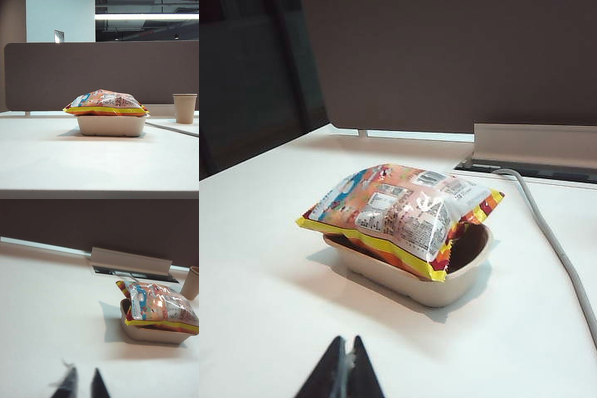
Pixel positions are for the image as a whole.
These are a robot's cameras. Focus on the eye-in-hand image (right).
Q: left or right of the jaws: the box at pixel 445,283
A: Right.
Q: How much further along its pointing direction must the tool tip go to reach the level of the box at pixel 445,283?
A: Approx. 18.2 centimetres.
